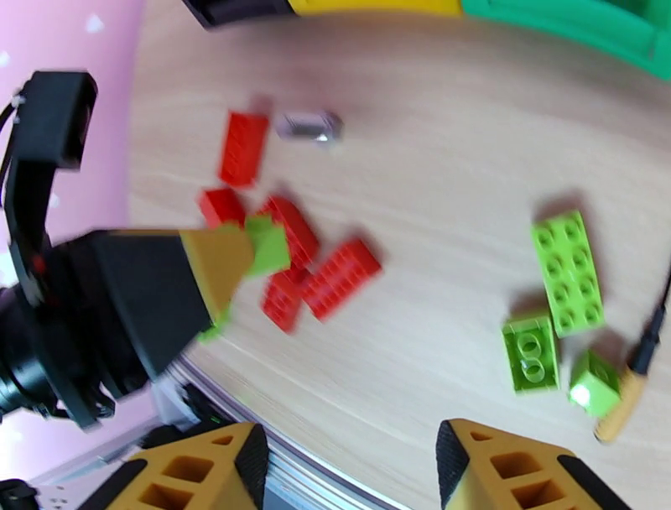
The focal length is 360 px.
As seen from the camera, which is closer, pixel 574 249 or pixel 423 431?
pixel 574 249

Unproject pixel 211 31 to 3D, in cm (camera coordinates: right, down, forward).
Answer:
(-14.6, -25.0, 29.3)

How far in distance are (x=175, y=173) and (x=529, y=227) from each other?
0.382 m

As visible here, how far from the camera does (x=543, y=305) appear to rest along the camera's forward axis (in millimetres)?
191

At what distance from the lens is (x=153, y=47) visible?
36.9cm

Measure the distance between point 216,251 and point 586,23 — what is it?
7.86 inches

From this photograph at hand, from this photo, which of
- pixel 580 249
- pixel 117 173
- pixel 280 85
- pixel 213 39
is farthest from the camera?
pixel 117 173

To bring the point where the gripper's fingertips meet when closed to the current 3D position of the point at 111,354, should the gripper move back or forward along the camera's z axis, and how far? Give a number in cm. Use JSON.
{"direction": "forward", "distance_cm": 1.9}

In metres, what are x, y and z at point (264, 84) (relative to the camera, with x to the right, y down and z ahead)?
(-0.072, -0.155, 0.270)

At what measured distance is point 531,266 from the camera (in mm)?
191

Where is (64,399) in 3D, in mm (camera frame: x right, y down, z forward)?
(-102, 49, 85)

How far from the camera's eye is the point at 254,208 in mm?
312

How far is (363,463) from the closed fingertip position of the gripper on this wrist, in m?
0.279

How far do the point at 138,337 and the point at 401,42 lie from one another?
224mm

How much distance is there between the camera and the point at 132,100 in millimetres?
426

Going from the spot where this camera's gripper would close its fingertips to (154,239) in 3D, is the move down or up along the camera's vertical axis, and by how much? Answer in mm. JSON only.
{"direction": "up", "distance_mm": 57}

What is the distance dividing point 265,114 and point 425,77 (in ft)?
0.475

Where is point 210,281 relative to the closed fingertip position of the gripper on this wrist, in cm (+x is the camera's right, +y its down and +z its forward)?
(-5.3, -4.3, 3.4)

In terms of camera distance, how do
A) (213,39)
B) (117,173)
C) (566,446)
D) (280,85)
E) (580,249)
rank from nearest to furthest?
(580,249), (566,446), (280,85), (213,39), (117,173)

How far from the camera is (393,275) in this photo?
0.248 metres

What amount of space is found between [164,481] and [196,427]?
47.1cm

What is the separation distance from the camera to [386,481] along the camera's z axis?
1.018ft

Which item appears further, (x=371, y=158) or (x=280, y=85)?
(x=280, y=85)

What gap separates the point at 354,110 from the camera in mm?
231

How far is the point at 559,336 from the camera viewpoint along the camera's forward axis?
0.188 m

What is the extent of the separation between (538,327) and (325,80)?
222mm

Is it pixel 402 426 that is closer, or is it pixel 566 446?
pixel 566 446
